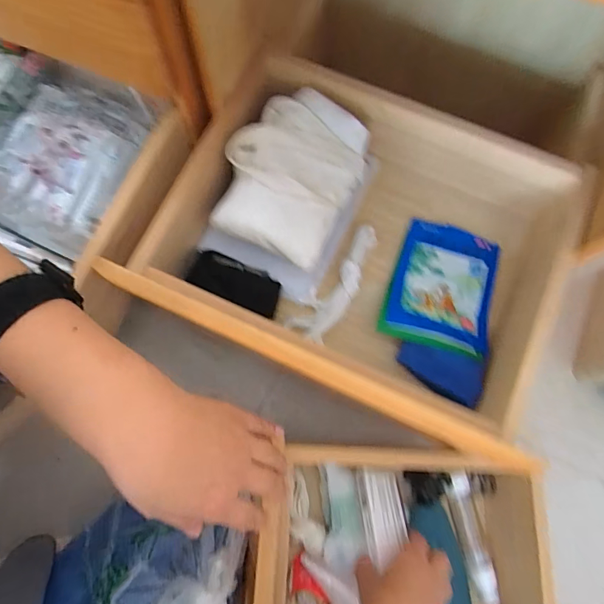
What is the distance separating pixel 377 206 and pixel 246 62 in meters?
0.222

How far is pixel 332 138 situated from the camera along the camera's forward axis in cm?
43.0

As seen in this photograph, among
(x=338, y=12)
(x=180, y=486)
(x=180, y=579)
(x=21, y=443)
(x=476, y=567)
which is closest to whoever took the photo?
(x=180, y=486)

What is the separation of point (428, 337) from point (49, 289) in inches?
13.76

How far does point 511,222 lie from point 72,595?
60.8 centimetres

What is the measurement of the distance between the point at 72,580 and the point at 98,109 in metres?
0.510

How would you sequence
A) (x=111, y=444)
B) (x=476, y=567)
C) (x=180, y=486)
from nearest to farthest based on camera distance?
(x=111, y=444), (x=180, y=486), (x=476, y=567)

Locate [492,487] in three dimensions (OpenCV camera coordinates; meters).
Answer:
(0.234, 0.228, 0.494)

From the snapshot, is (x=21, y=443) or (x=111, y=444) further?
(x=21, y=443)

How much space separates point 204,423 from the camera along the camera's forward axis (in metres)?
0.252

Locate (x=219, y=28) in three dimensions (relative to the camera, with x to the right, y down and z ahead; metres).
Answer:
(-0.074, -0.247, 0.362)

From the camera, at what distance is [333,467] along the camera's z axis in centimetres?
46.8

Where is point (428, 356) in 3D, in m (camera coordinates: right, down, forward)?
(0.135, 0.059, 0.429)

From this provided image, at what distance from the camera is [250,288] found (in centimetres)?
46.9

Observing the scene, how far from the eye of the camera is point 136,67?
0.364 meters

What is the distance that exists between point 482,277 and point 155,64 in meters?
0.406

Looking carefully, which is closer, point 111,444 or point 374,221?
point 111,444

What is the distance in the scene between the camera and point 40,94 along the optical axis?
0.490 metres

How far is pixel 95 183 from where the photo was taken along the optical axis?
18.11 inches

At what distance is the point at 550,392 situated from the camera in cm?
58.3

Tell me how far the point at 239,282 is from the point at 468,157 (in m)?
0.296

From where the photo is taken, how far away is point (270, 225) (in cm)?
42.1

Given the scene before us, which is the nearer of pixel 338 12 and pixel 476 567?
pixel 476 567
